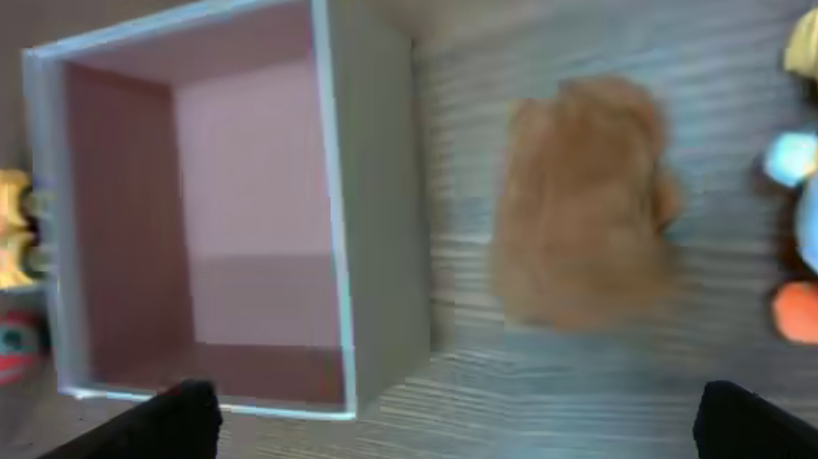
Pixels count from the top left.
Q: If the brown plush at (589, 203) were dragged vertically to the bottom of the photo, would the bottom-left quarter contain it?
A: No.
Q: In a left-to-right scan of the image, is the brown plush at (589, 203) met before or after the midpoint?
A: After.
